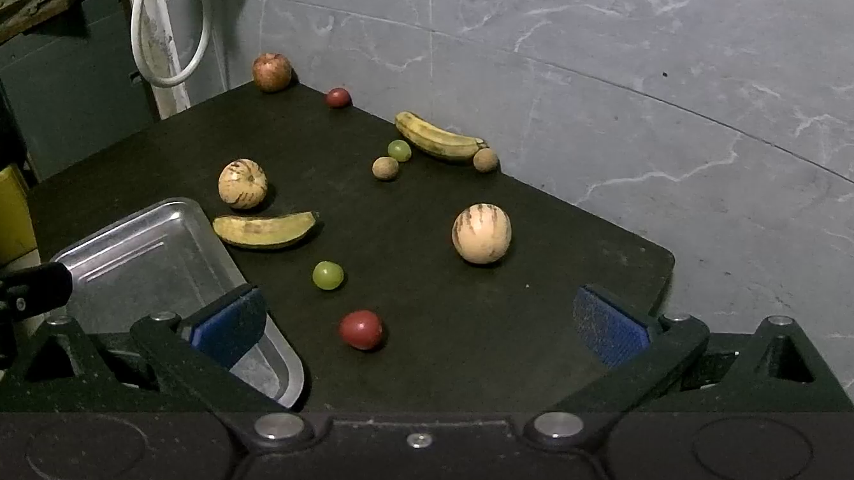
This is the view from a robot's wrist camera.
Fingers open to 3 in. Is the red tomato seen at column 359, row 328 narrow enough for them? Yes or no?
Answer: yes
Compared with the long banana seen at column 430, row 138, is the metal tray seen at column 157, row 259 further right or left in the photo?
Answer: left
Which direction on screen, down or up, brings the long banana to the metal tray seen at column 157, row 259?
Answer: down
